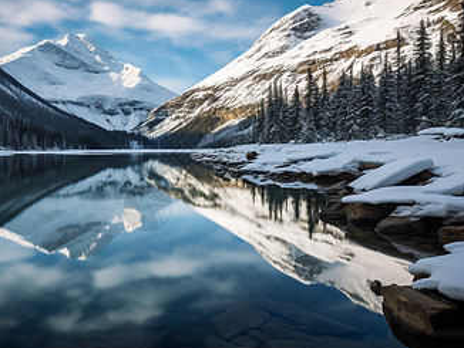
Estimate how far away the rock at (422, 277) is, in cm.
544.5
